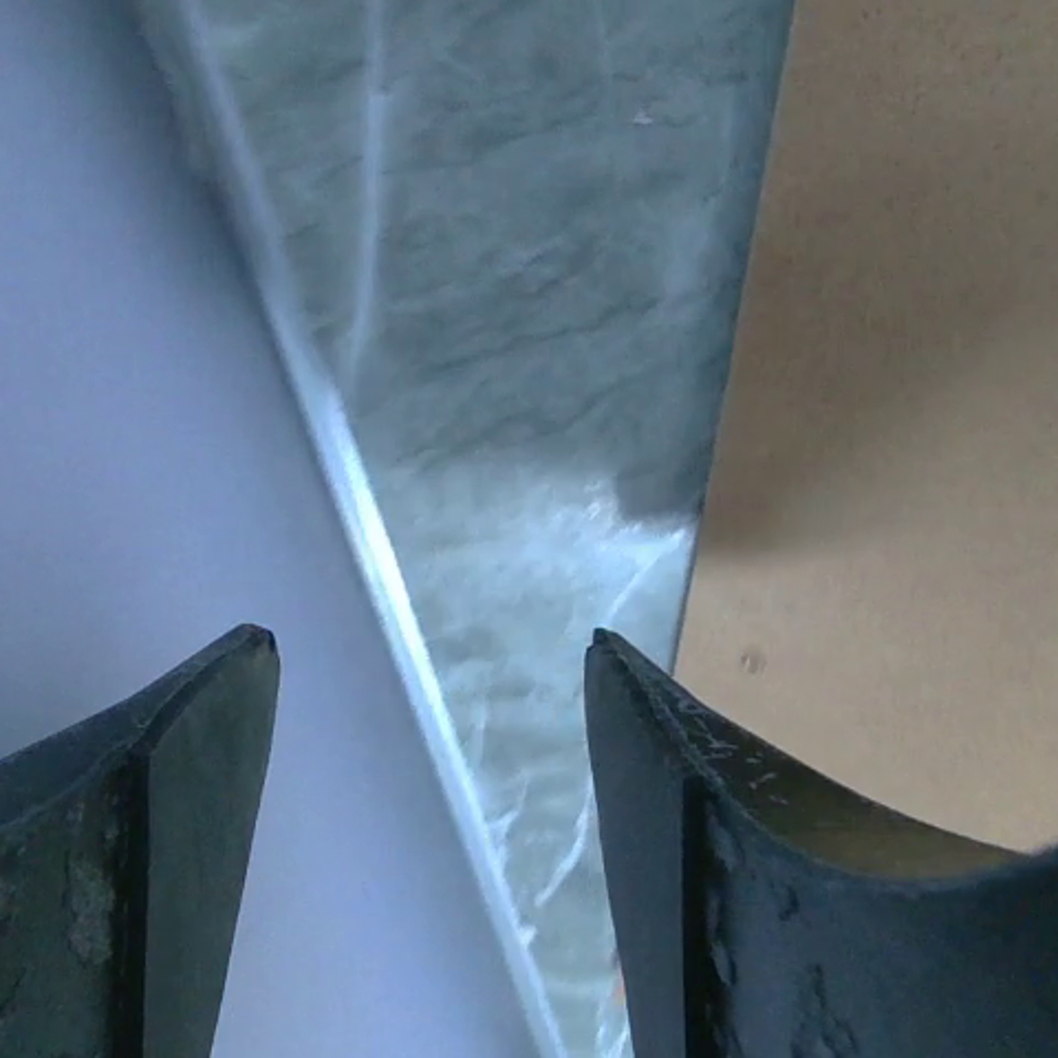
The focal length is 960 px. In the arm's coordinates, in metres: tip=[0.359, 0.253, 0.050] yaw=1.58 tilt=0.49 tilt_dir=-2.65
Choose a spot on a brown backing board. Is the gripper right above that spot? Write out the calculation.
Brown backing board: at (1048, 594)
Where the gripper would land: (480, 545)
Gap right in the picture ≈ 0.099 m
Gap up in the picture ≈ 0.003 m
Picture right, in the arm's axes = (cos(yaw), sin(yaw)) = (cos(1.58), sin(1.58)) = (-0.009, 1.000)
Picture up, in the arm's axes = (-sin(yaw), cos(yaw)) = (-1.000, -0.009)
Move = gap right · picture right + gap up · picture up = 0.099 · (-0.009, 1.000) + 0.003 · (-1.000, -0.009) = (-0.004, 0.099) m
Target = tip + move = (0.359, 0.253) + (-0.004, 0.099) = (0.355, 0.352) m
Length of the move = √((-0.004)² + 0.099²) = 0.099 m
Lined up (within 0.02 m)? 0.099 ≥ 0.02, so no
